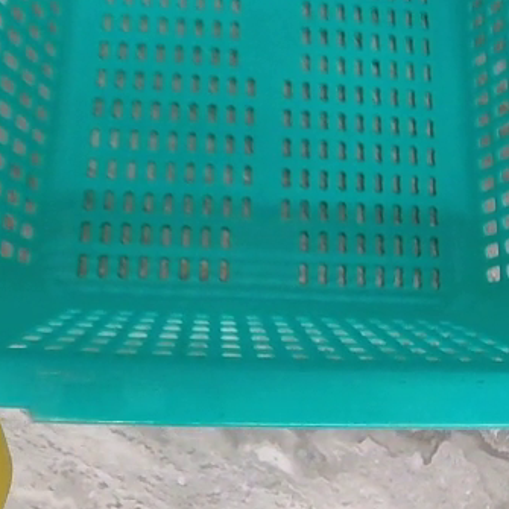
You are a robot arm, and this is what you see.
To reach the teal basket at pixel (x=297, y=143), which way would the marbled grey table covering at pixel (x=114, y=508) need to slide across the image, right or left?
Answer: right
Judging by the image, which way, down or up, should the marbled grey table covering at pixel (x=114, y=508) go to reach the teal basket at pixel (x=297, y=143)?
Answer: up
